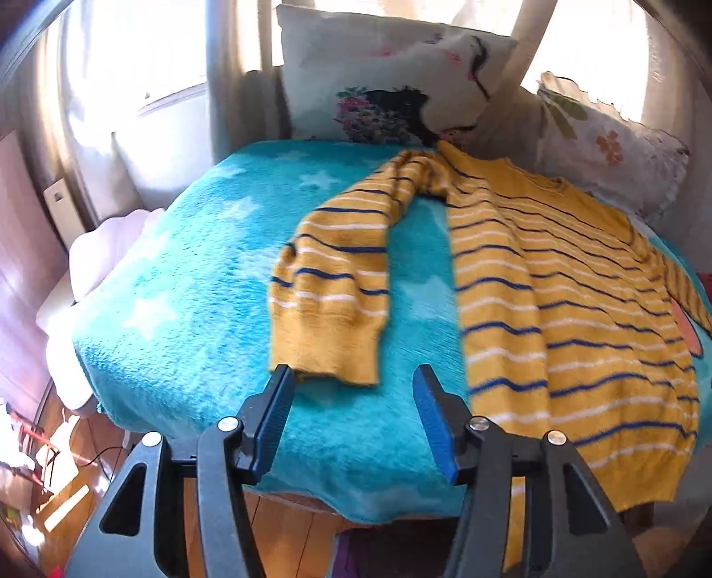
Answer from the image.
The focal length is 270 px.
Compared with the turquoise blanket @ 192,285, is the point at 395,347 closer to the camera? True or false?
true
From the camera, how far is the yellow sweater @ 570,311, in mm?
It's 182 mm away.
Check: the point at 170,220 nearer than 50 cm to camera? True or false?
true
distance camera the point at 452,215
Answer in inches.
Looks like 10.8 in.
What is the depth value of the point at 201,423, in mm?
Close to 140 mm.
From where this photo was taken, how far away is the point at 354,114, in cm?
Its depth is about 37.5 cm.
